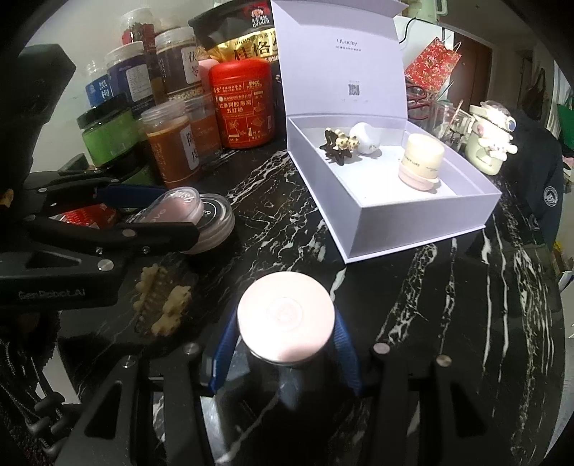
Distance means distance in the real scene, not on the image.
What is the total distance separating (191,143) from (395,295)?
28.7 cm

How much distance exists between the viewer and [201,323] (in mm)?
153

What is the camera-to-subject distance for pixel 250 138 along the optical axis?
324mm

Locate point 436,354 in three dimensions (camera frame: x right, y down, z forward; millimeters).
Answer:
(115, 81, 123)

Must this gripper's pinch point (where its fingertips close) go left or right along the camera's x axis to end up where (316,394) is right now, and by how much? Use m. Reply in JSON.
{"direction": "right", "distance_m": 0.020}

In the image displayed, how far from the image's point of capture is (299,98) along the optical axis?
0.267 meters

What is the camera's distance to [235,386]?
0.402 ft

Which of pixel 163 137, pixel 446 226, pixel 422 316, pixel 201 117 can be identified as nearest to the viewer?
pixel 422 316

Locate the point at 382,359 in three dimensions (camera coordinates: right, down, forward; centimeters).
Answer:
(3.6, 4.1, 6.7)

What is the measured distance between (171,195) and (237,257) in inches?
3.09

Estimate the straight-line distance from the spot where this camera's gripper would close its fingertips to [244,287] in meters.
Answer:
0.055

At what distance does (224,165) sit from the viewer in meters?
0.310

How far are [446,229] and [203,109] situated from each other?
1.147 feet

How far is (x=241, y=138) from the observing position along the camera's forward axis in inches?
12.61

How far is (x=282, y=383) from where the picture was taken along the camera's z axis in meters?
0.124

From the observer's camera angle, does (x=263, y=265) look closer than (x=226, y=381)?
No

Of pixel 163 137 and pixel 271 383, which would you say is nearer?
pixel 271 383

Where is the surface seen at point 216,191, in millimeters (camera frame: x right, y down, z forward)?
(-86, -71, 264)

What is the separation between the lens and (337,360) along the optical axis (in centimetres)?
13.2

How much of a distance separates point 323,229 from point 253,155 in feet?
0.626

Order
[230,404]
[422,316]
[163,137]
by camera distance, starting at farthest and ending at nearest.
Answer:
[163,137]
[422,316]
[230,404]

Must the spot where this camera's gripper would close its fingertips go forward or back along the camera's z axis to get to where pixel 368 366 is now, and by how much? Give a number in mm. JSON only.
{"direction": "back", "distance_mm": 61}

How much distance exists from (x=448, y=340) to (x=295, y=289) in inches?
5.35

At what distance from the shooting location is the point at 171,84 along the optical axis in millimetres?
216

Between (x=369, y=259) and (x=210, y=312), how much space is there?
0.141 meters

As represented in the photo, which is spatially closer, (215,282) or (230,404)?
(230,404)

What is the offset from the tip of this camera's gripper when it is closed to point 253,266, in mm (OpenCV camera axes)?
(-28, -20, 57)
